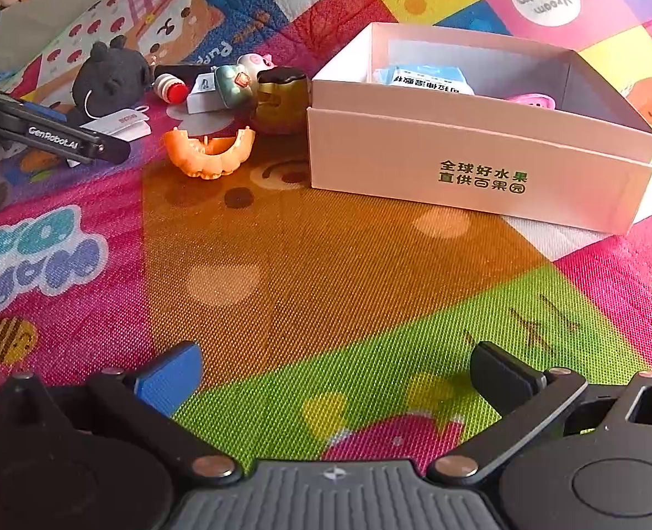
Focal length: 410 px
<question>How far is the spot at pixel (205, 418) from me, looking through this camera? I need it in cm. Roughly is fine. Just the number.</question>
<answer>14</answer>
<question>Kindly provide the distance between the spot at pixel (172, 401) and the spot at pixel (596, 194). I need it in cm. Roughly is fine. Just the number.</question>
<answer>23</answer>
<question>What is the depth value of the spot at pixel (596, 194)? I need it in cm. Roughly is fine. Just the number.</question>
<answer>19</answer>
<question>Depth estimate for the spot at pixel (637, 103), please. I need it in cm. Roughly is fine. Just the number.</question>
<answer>32</answer>
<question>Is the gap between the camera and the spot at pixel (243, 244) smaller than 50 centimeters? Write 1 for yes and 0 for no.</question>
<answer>1</answer>
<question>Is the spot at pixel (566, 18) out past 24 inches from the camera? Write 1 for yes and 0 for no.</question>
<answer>0</answer>
